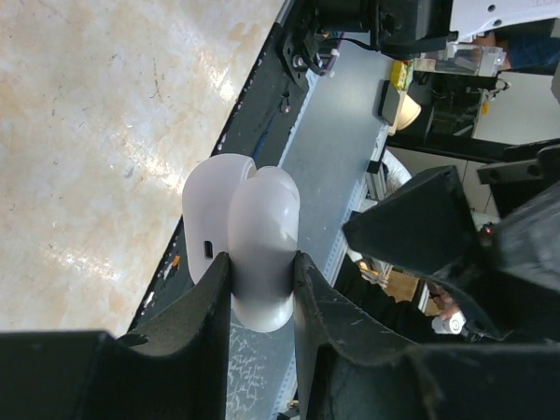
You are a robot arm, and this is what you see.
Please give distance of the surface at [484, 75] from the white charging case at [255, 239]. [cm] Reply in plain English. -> ~102.2 centimetres
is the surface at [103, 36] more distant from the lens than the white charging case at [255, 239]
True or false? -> True
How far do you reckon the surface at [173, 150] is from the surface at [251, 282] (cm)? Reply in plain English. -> Best guess: 21.5 centimetres.
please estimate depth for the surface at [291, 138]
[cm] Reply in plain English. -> Approximately 50.5 centimetres.
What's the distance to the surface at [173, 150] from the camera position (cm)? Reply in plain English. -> The surface at [173, 150] sits about 32.4 centimetres away.
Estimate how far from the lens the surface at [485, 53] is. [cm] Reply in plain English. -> That's 93.9 centimetres.
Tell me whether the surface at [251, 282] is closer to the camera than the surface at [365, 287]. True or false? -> True
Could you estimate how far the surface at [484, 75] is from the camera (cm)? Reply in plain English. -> I'd estimate 96.4 centimetres.
